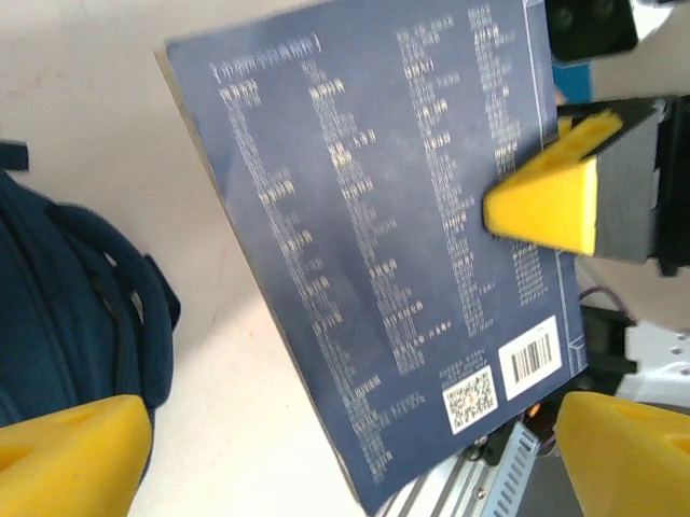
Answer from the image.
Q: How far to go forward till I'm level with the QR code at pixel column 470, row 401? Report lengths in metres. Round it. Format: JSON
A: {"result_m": 0.07}
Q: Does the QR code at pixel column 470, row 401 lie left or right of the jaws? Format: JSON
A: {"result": "right"}
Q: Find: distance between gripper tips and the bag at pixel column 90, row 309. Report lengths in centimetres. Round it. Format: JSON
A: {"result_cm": 22}
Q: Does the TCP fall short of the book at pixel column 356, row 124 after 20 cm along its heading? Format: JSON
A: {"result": false}
